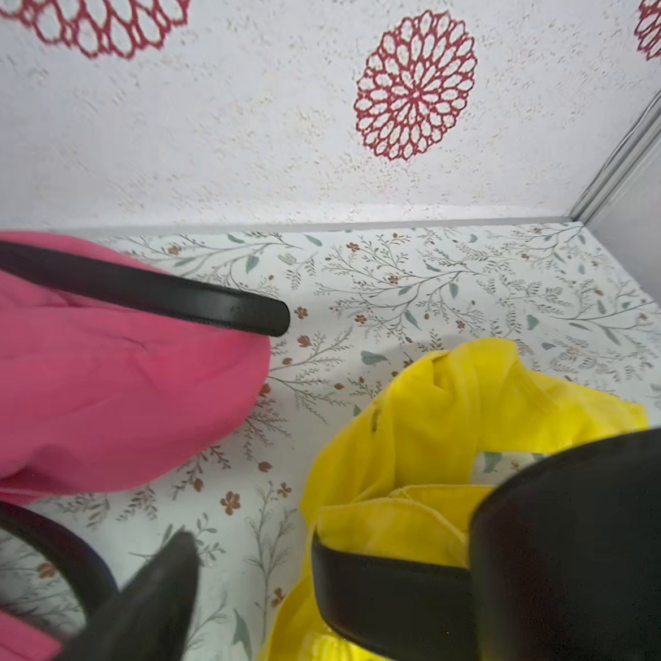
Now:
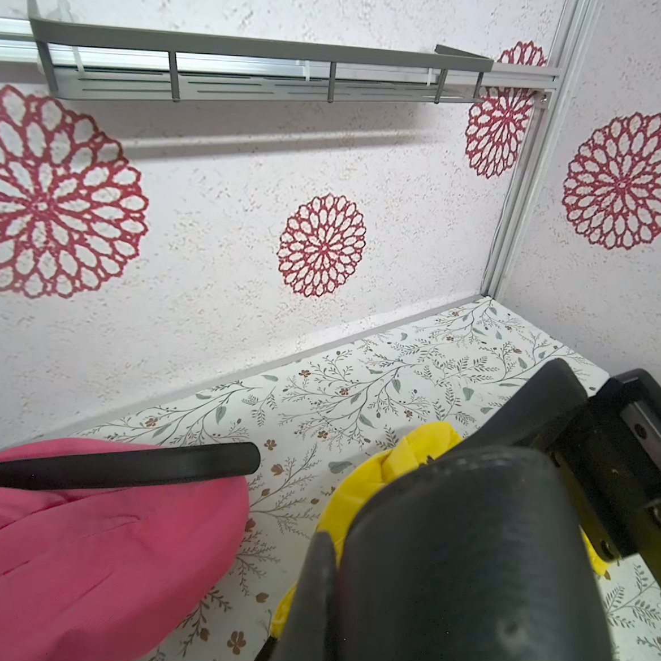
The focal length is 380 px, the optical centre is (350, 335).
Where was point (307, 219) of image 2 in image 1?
[407, 42]
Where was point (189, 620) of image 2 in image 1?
[184, 466]
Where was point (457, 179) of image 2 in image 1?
[610, 47]
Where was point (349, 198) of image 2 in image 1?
[469, 28]
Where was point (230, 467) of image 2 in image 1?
[258, 323]
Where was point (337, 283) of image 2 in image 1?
[417, 149]
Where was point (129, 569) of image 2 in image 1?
[126, 398]
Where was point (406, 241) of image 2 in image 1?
[514, 118]
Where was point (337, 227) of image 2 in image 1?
[441, 68]
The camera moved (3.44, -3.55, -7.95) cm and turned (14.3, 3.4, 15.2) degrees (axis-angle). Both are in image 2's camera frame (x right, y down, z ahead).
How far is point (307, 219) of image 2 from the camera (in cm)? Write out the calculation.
In image 1: (407, 42)
Lens distortion: small, but non-square pixels can throw off triangulation
Depth ≈ 58.2 cm
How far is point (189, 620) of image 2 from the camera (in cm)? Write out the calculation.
In image 1: (184, 466)
Lens distortion: small, but non-square pixels can throw off triangulation
Depth ≈ 35.4 cm
